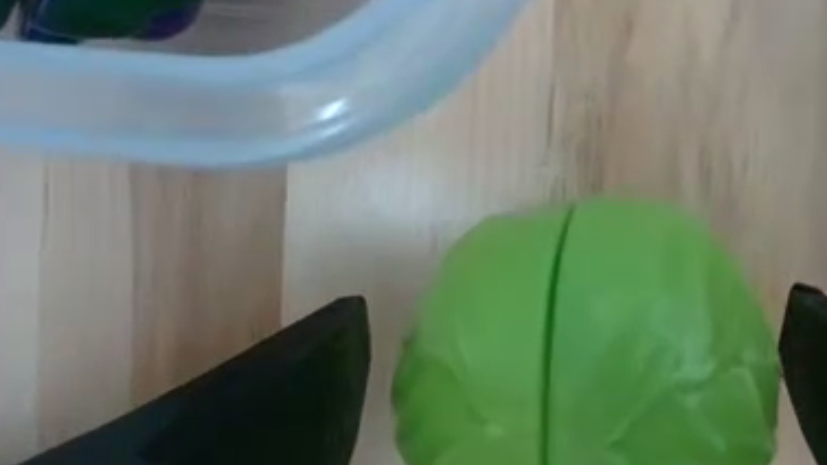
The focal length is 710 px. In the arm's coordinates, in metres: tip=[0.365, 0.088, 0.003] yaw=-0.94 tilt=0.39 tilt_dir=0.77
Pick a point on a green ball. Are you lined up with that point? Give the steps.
Green ball: pixel (588, 376)
Where the gripper would land: (570, 324)
Offset right in the picture ~ 0.001 m
Offset up in the picture ~ -0.002 m
Picture right, in the arm's axes = (cos(yaw), sin(yaw)) = (cos(-0.94), sin(-0.94)) = (0.590, -0.808)
Picture up, in the arm's axes = (-sin(yaw), cos(yaw)) = (0.808, 0.590)
Move = offset right * picture right + offset up * picture up = 0.001 * (0.590, -0.808) + (-0.002) * (0.808, 0.590) = (-0.001, -0.002) m
New position = tip + move = (0.365, 0.088) + (-0.001, -0.002) = (0.364, 0.086) m
Length of the move = sqrt((-0.001)**2 + (-0.002)**2) = 0.002 m
Lined up (within 0.02 m)? 0.002 < 0.02, so yes
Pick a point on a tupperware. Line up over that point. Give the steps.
Tupperware: pixel (275, 86)
Where the gripper would land: (570, 324)
Offset right in the picture ~ -0.023 m
Offset up in the picture ~ 0.025 m
Picture right, in the arm's axes = (cos(yaw), sin(yaw)) = (cos(-0.94), sin(-0.94)) = (0.590, -0.808)
Picture up, in the arm's axes = (-sin(yaw), cos(yaw)) = (0.808, 0.590)
Move = offset right * picture right + offset up * picture up = -0.023 * (0.590, -0.808) + 0.025 * (0.808, 0.590) = (0.007, 0.033) m
New position = tip + move = (0.365, 0.088) + (0.007, 0.033) = (0.372, 0.121) m
Length of the move = sqrt(0.007**2 + 0.033**2) = 0.034 m
Lined up before the move (within 0.02 m)? 0.034 >= 0.02, so no
